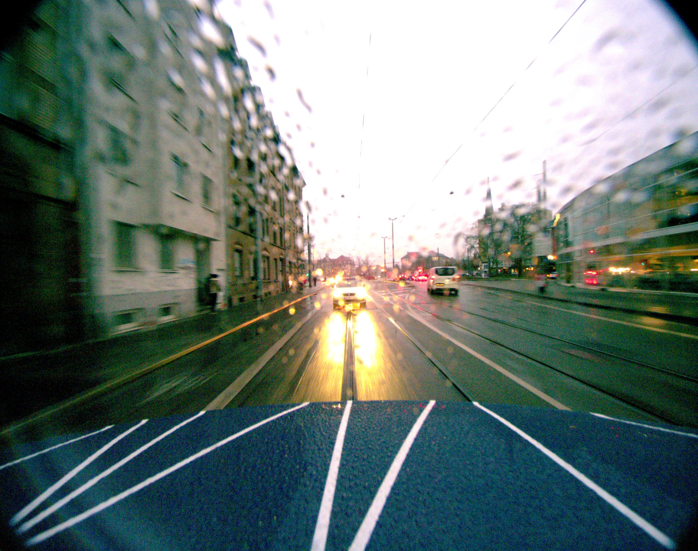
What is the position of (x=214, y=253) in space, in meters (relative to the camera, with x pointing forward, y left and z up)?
(12.35, 6.83, 1.25)

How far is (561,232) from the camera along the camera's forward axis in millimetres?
23580

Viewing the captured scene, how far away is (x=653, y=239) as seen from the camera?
42.8 ft

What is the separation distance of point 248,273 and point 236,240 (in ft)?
8.34

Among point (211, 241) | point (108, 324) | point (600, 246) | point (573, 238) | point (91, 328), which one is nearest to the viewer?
point (91, 328)

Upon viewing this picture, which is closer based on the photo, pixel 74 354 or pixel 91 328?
pixel 74 354

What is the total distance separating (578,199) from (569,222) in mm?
5882

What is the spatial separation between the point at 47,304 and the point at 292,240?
2383cm

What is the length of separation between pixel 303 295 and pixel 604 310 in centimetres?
1844

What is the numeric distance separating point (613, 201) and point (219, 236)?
23488 millimetres

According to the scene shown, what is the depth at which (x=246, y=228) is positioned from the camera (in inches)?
639

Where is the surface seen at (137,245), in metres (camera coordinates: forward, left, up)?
(7.94, 6.89, 1.06)

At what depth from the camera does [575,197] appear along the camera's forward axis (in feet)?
64.0

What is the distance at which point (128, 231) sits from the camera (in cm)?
774

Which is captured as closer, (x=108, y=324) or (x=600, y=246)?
(x=108, y=324)

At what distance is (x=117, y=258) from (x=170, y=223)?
1900mm

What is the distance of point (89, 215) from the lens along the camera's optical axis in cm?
634

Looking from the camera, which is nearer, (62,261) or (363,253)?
(62,261)

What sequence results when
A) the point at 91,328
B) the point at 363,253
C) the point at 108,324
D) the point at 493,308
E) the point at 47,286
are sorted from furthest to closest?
the point at 363,253 → the point at 493,308 → the point at 108,324 → the point at 91,328 → the point at 47,286

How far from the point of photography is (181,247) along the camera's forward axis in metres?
9.92

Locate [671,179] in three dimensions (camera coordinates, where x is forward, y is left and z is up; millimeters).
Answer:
(12719, -16679, 5130)

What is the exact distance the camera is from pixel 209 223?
10.8m

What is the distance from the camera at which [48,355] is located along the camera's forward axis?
5.37 m
